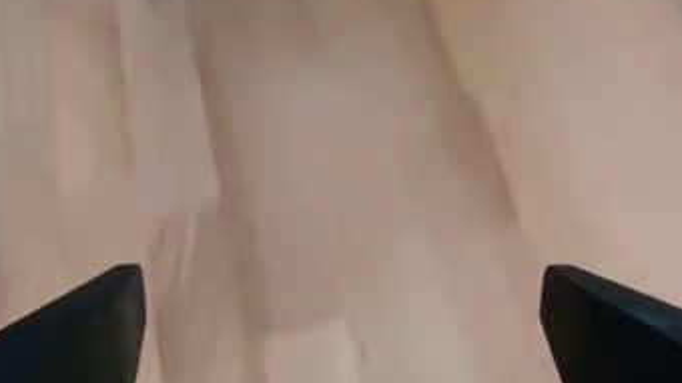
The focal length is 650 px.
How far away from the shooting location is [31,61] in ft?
1.338

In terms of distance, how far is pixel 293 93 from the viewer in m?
0.362

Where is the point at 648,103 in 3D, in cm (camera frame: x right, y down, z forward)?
(14.8, -4.3, 32.5)

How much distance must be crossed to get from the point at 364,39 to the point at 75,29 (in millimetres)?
192

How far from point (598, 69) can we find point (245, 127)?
0.607 feet

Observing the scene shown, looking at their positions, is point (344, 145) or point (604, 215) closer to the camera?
point (604, 215)

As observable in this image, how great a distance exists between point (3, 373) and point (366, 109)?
295 millimetres

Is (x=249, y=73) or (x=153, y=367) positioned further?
(x=249, y=73)

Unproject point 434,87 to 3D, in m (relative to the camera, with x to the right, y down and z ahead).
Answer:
(0.048, -0.055, 0.348)

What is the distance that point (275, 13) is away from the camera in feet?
1.270

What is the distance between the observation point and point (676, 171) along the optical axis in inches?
12.18

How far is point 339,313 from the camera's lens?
0.308 metres

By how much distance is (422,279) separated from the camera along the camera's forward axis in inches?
12.12

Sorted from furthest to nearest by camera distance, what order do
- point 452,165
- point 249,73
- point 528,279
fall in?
point 249,73 > point 452,165 > point 528,279

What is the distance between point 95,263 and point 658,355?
0.309 m

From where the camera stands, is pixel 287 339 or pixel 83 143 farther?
pixel 83 143

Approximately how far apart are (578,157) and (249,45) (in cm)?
19.1

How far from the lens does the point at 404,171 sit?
1.087 ft

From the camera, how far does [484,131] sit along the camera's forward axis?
0.334 metres

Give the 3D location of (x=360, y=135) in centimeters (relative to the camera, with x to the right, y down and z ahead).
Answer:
(0.9, -3.0, 34.4)

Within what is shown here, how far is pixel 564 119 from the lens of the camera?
0.329 metres

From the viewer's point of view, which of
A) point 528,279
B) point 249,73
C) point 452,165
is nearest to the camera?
point 528,279

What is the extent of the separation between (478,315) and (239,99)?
174mm
